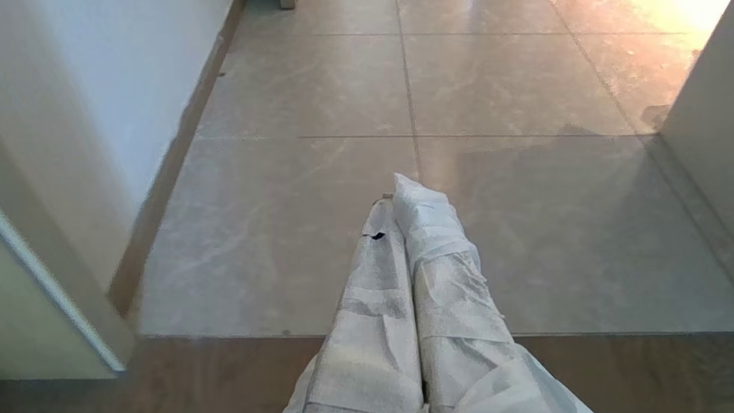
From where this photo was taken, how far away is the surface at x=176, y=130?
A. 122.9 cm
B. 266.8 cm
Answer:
A
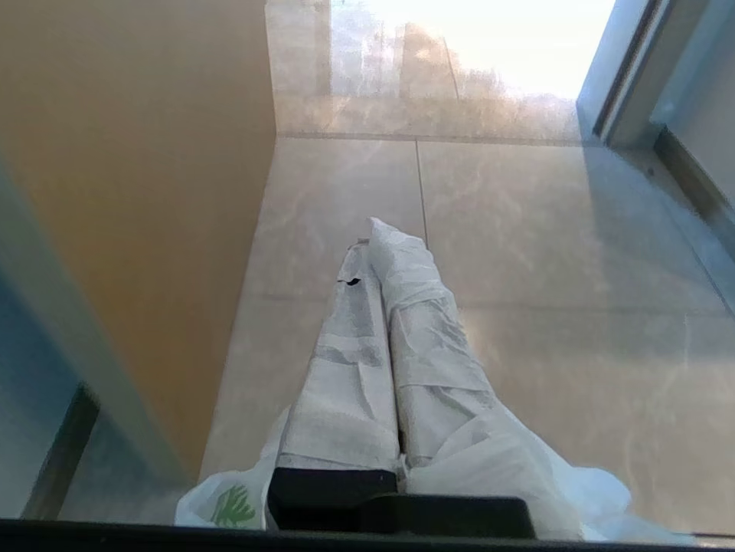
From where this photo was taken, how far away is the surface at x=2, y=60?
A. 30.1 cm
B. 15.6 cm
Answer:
A
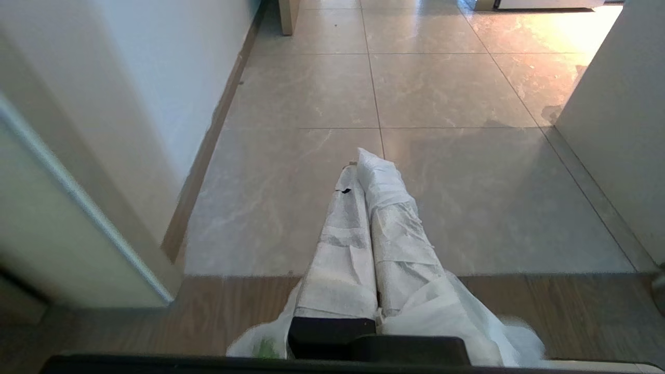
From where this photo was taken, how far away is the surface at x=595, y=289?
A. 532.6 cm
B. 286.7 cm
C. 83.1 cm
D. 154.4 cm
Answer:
C
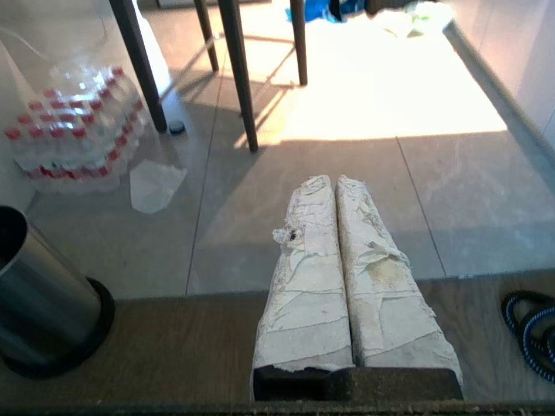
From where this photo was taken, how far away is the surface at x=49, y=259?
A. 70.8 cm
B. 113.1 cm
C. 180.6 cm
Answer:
A
